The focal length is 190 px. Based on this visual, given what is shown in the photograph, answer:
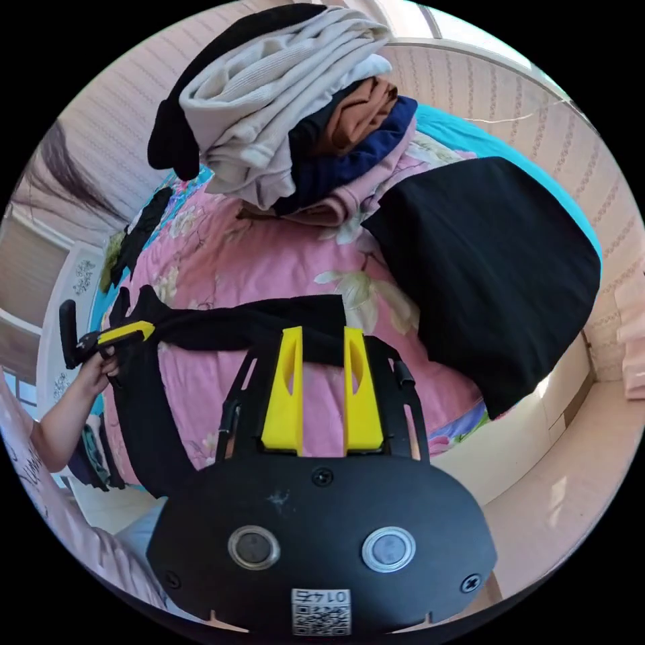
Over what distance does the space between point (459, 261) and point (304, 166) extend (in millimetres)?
191

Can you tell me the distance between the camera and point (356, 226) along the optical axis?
248mm

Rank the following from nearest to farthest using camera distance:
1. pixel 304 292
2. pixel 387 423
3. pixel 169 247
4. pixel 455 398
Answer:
pixel 387 423 < pixel 455 398 < pixel 304 292 < pixel 169 247

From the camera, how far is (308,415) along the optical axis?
8.49 inches

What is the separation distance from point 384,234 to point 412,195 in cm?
5.8

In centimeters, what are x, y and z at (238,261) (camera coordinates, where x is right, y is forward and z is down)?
(-15.2, 30.9, -12.0)

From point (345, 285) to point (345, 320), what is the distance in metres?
0.045

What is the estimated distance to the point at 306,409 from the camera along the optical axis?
217 millimetres

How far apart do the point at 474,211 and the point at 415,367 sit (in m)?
0.201

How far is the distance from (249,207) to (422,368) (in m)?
0.411

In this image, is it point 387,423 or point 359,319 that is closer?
point 387,423

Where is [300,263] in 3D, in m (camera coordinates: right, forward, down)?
(-0.032, 0.263, -0.094)

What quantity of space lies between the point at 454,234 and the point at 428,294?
0.071m

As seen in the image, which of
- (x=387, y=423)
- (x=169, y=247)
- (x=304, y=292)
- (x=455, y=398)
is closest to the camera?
(x=387, y=423)

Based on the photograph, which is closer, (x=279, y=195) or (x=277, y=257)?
(x=279, y=195)

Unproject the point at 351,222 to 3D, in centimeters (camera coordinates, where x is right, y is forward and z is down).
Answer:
(4.3, 25.2, -15.5)

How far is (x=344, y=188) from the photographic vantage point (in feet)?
0.647

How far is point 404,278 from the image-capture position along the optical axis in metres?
0.185

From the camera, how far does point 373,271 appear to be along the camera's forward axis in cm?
22.6

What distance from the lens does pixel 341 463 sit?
4.6 centimetres

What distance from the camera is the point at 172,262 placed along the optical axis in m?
0.404

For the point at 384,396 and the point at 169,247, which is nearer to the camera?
the point at 384,396

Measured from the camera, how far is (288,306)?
244 millimetres
